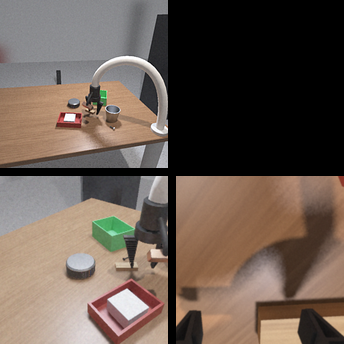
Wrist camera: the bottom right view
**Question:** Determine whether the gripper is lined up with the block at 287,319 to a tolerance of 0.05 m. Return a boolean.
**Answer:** True

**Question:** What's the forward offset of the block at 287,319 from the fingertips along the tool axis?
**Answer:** 9 mm

